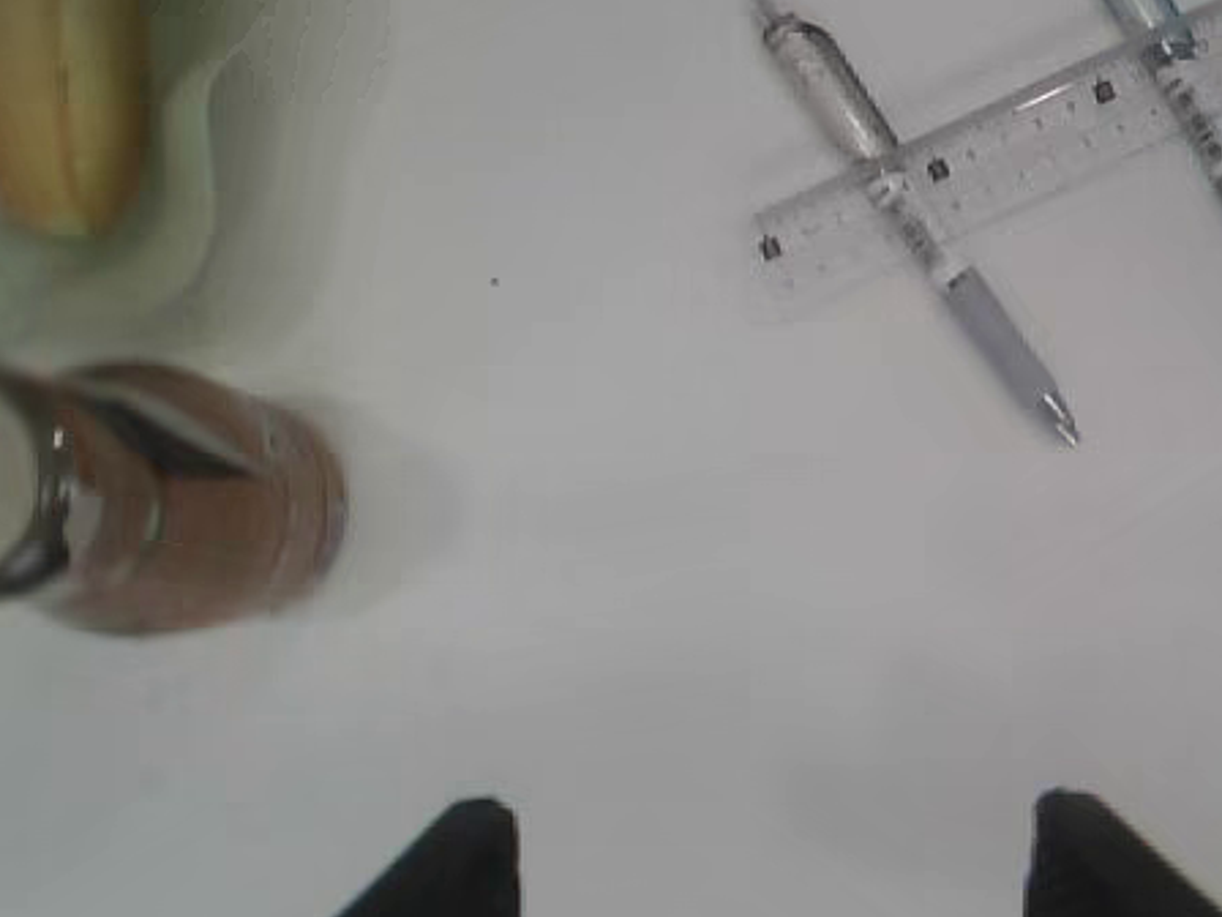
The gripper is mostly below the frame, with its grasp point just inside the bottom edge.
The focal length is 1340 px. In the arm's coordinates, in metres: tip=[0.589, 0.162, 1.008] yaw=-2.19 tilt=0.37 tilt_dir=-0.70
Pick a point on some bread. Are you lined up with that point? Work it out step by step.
Bread: pixel (25, 25)
Going straight down, the gripper lands at: (735, 655)
Gap right in the image ≈ -0.159 m
Gap up in the image ≈ 0.143 m
Image right, in the arm's axes = (cos(yaw), sin(yaw)) = (cos(-2.19), sin(-2.19)) = (-0.580, -0.814)
Image up, in the arm's axes = (-sin(yaw), cos(yaw)) = (0.814, -0.580)
Move = gap right × image right + gap up × image up = -0.159 × (-0.580, -0.814) + 0.143 × (0.814, -0.580) = (0.209, 0.046) m
New position = tip + move = (0.589, 0.162) + (0.209, 0.046) = (0.798, 0.208) m
Length of the move = √(0.209² + 0.046²) = 0.214 m
Lined up (within 0.02 m)? 0.214 ≥ 0.02, so no
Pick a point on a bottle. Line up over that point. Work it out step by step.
Bottle: pixel (140, 500)
Going straight down, the gripper lands at: (735, 655)
Gap right in the image ≈ -0.108 m
Gap up in the image ≈ 0.037 m
Image right, in the arm's axes = (cos(yaw), sin(yaw)) = (cos(-2.19), sin(-2.19)) = (-0.580, -0.814)
Image up, in the arm's axes = (-sin(yaw), cos(yaw)) = (0.814, -0.580)
Move = gap right × image right + gap up × image up = -0.108 × (-0.580, -0.814) + 0.037 × (0.814, -0.580) = (0.093, 0.066) m
New position = tip + move = (0.589, 0.162) + (0.093, 0.066) = (0.682, 0.228) m
Length of the move = √(0.093² + 0.066²) = 0.114 m
Lined up before moving (within 0.02 m)? 0.114 ≥ 0.02, so no
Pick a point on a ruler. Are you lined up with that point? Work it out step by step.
Ruler: pixel (1013, 154)
Going straight down, the gripper lands at: (735, 655)
Gap right in the image ≈ 0.074 m
Gap up in the image ≈ 0.136 m
Image right, in the arm's axes = (cos(yaw), sin(yaw)) = (cos(-2.19), sin(-2.19)) = (-0.580, -0.814)
Image up, in the arm's axes = (-sin(yaw), cos(yaw)) = (0.814, -0.580)
Move = gap right × image right + gap up × image up = 0.074 × (-0.580, -0.814) + 0.136 × (0.814, -0.580) = (0.068, -0.139) m
New position = tip + move = (0.589, 0.162) + (0.068, -0.139) = (0.657, 0.023) m
Length of the move = √(0.068² + (-0.139)²) = 0.155 m
Lined up (within 0.02 m)? 0.155 ≥ 0.02, so no
